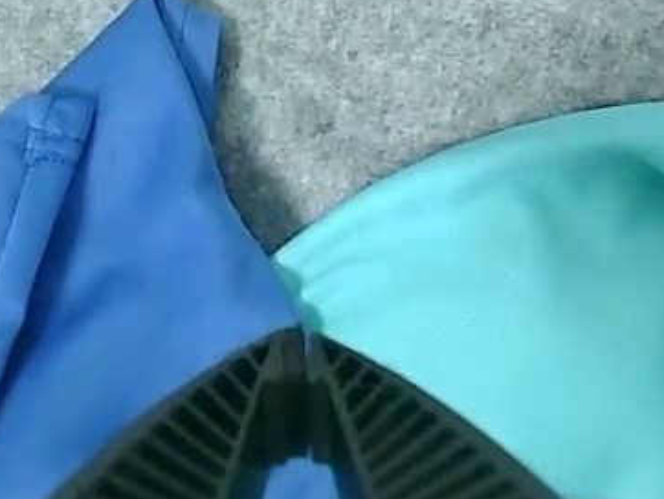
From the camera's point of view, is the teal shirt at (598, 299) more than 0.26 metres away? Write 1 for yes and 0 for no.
0
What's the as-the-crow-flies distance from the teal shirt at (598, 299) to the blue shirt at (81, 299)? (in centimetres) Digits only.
13.2
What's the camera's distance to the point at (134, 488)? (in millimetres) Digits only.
96
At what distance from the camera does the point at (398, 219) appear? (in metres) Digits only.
0.216
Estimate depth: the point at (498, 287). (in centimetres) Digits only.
20.3
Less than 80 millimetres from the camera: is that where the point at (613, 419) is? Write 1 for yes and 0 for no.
0
